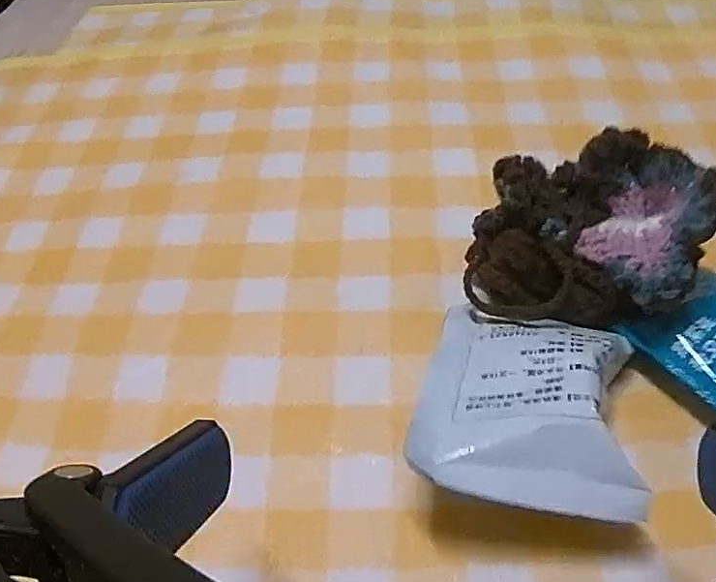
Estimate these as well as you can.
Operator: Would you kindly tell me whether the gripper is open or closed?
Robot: It is open.
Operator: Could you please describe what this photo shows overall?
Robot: A surface is covered with a yellow-orange and white checked cloth. On the right are a white packet with dark print, a teal packet partly out of view, and a fuzzy dark brown knitted-looking item with pink and grey-blue parts. Parts of a gripper show at the lower left and right edges.
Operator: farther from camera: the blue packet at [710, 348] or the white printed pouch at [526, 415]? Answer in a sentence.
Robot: That's the blue packet.
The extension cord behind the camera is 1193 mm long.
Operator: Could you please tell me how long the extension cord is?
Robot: 1193 mm
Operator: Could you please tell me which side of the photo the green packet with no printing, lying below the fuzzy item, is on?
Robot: It's on the right, but it's white with dark print.
